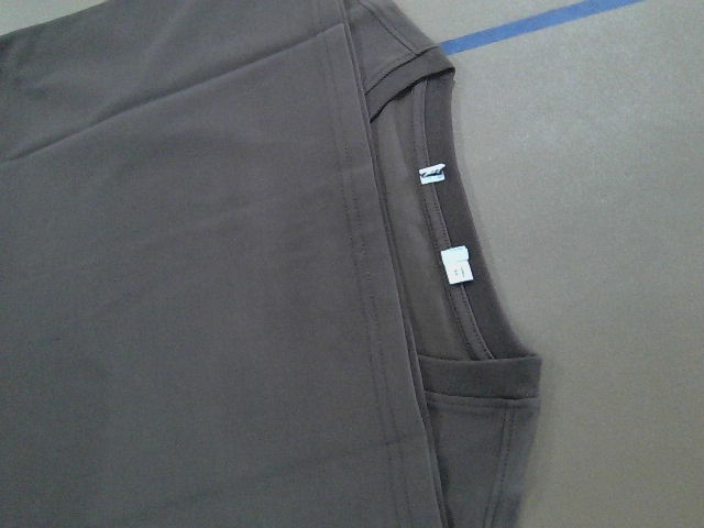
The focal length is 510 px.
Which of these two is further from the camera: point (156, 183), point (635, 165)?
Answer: It's point (156, 183).
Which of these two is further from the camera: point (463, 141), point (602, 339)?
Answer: It's point (463, 141).
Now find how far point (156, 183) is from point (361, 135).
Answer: Around 14.6 cm, point to point.
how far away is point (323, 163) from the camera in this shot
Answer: It's roughly 30.6 cm from the lens.
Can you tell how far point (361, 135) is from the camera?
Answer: Its depth is about 30.3 cm.
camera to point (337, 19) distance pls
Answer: Close to 33.5 cm.
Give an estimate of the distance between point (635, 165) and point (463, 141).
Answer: Looks like 8.6 cm.
